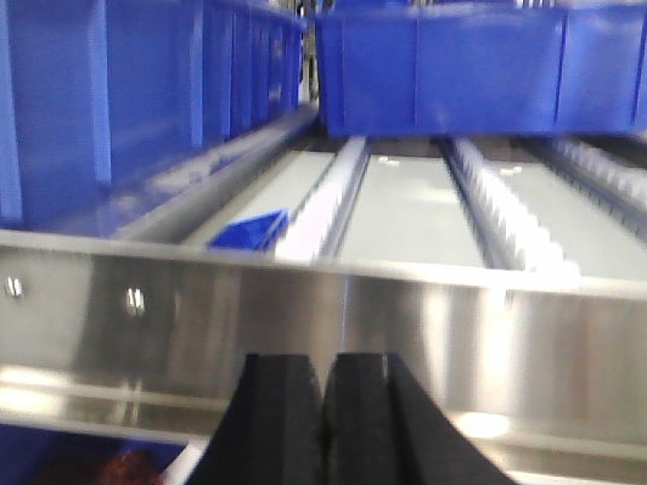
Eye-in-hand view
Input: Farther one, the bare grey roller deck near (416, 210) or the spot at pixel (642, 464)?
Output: the bare grey roller deck near (416, 210)
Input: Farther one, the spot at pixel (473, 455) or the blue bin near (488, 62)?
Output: the blue bin near (488, 62)
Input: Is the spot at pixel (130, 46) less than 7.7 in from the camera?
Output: no
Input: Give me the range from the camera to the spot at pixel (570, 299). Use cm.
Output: about 24 cm
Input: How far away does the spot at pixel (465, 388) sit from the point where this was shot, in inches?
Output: about 11 in
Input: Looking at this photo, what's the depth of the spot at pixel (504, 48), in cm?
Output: about 76 cm
